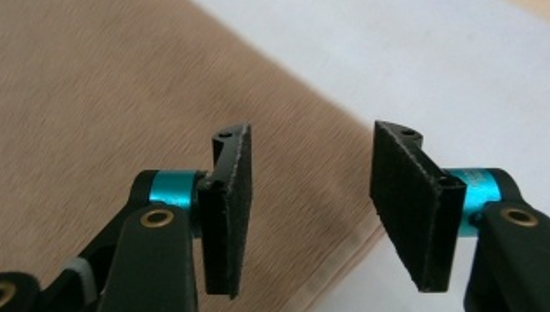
Operator: Would you say the point at column 179, row 143 or the point at column 354, row 236 is farther from the camera? Tell me briefly.
Robot: The point at column 179, row 143, I'd say.
Operator: Is the point at column 198, row 122 more in the foreground than the point at column 2, row 13?
Robot: yes
Operator: depth check: the point at column 491, row 267 beyond the point at column 89, row 193?
Robot: no
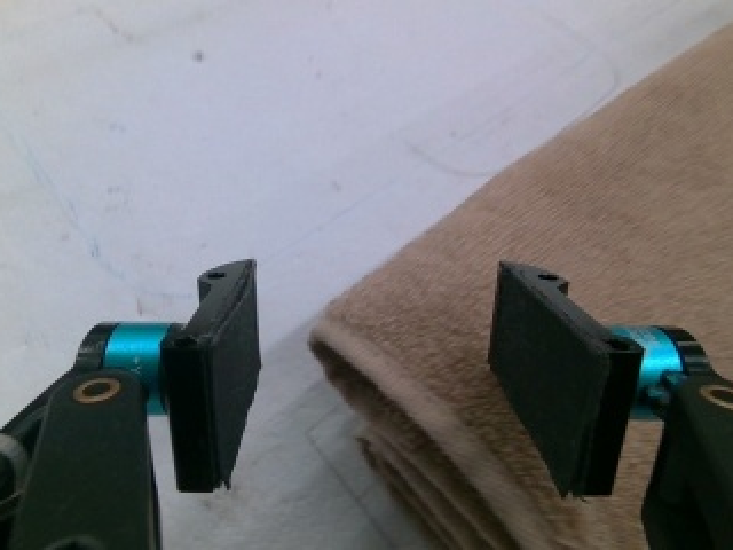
Operator: Would you say the point at column 60, row 491 or the point at column 330, row 152 is farther from the camera? Tell me briefly.
Robot: The point at column 330, row 152, I'd say.
Operator: Is the point at column 663, row 308 more in the foreground than the point at column 239, row 397?
Robot: no
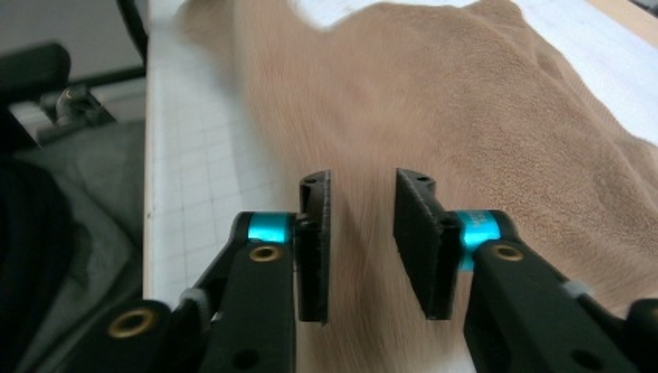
Operator: Would you say the point at column 39, row 90 or the point at column 55, row 316 is farther from the camera? Tell me briefly.
Robot: The point at column 39, row 90, I'd say.
Operator: Is the point at column 148, row 202 more in the foreground than the point at column 509, row 120?
Robot: no
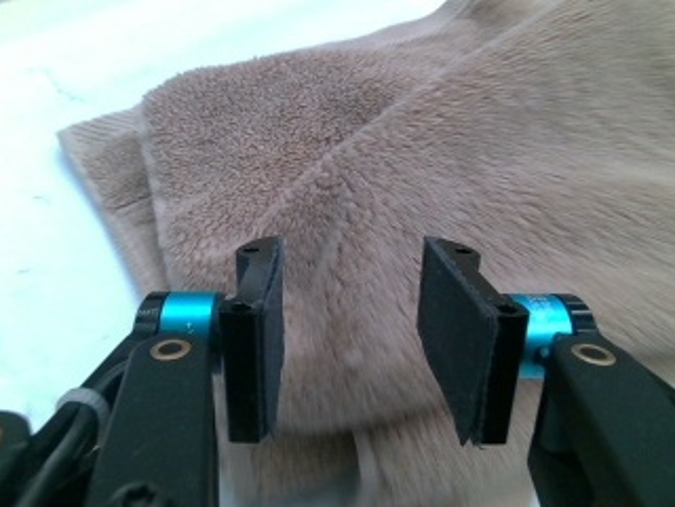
Operator: Would you say the point at column 222, row 243 or the point at column 321, row 70 is farther from the camera? Tell me briefly.
Robot: The point at column 321, row 70, I'd say.
Operator: Is the point at column 87, row 402 more in the foreground than the point at column 633, row 210?
Robot: yes
